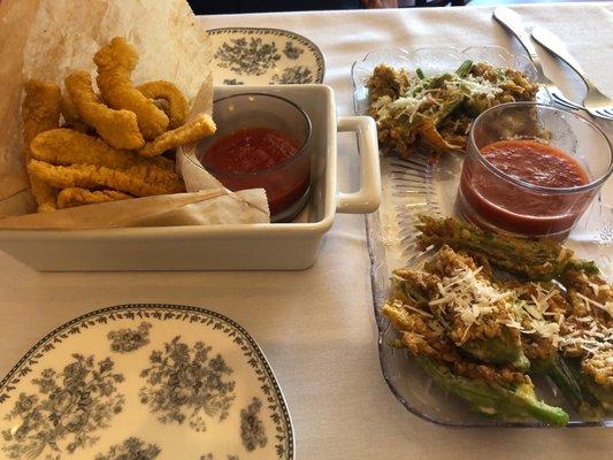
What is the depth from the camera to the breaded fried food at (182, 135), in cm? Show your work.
Opposite edges: (142, 156), (213, 120)
Actual size parallel to the image plane ≈ 5.0 cm
Apparent size = √((213 − 142)² + (156 − 120)²) = 80 px
Focal length ≈ 510 px
Depth = focal length × actual size / apparent size = 510 × 5.0 / 80 = 31.9 cm
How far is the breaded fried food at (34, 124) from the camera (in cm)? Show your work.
Opposite edges: (46, 81), (40, 211)
Actual size parallel to the image plane ≈ 8.0 cm
Apparent size = √((46 − 40)² + (211 − 81)²) = 130 px
Depth = focal length × actual size / apparent size = 510 × 8.0 / 130 = 31.4 cm
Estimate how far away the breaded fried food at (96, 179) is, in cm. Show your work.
Opposite edges: (29, 172), (182, 186)
Actual size parallel to the image plane ≈ 9.5 cm
Apparent size = √((182 − 29)² + (186 − 172)²) = 154 px
Depth = focal length × actual size / apparent size = 510 × 9.5 / 154 = 31.5 cm
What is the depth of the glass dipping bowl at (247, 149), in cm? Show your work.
Opposite edges: (271, 93), (272, 222)
Actual size parallel to the image plane ≈ 9.1 cm
Apparent size = √((272 − 271)² + (222 − 93)²) = 129 px
Depth = focal length × actual size / apparent size = 510 × 9.1 / 129 = 36.0 cm
